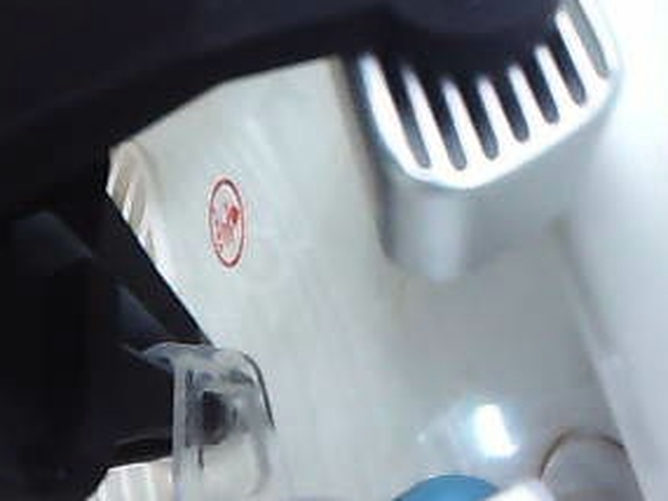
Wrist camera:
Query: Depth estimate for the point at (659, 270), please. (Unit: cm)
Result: 11.2 centimeters or so.
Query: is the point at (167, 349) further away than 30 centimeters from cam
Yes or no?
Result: No
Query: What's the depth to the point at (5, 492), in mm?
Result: I'd say 119 millimeters.
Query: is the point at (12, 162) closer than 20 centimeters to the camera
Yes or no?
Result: Yes
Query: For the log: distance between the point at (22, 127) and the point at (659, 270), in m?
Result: Roughly 0.065 meters in a straight line.
